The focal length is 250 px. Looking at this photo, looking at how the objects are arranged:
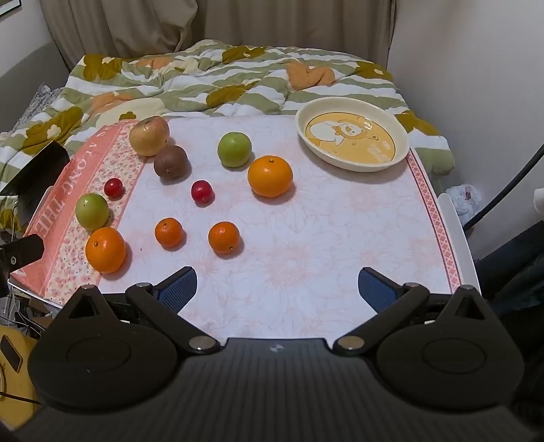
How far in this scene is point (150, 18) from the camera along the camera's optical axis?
1007 mm

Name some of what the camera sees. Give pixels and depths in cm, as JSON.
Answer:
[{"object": "table", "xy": [340, 245], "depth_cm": 30.5}, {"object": "cream dish", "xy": [401, 143], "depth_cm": 39.6}]

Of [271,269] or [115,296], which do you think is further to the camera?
[271,269]

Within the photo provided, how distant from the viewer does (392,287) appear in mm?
97

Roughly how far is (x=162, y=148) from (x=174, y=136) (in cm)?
5.5

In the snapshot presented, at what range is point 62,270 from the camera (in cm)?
26.7

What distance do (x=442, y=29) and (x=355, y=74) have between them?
473mm

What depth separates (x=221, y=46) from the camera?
1.160 meters

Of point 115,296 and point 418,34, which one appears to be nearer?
point 115,296

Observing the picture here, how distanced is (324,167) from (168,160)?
0.235 meters

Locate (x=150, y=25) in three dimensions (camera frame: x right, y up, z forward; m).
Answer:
(-0.718, 1.058, 1.044)

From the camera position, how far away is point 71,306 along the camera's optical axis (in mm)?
62

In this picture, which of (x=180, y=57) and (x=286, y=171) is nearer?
(x=286, y=171)

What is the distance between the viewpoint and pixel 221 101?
0.825 metres

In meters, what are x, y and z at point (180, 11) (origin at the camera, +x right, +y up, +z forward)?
(-0.509, 1.060, 0.979)

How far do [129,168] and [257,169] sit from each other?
241 mm

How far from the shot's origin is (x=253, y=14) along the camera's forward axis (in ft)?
3.787

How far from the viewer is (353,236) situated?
0.312m
